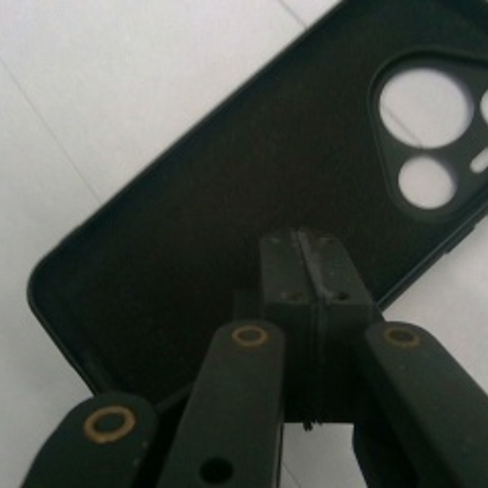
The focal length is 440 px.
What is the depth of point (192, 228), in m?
0.140
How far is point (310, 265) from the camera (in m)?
0.088
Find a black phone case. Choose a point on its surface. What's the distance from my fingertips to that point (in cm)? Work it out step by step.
Where the fingertips would meet: pixel (290, 269), depth ≈ 11.2 cm
Black phone case: pixel (289, 159), depth ≈ 14.2 cm
Forward = object depth − fingertip depth = 14.2 − 11.2 = 3.0 cm
Right of the fingertips ≈ 0.2 cm
Down from the fingertips ≈ -3.3 cm
Distance = √(forward² + right² + down²) = √(3.0² + 0.2² + (-3.3)²) = 4.5 cm
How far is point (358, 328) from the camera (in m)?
0.076
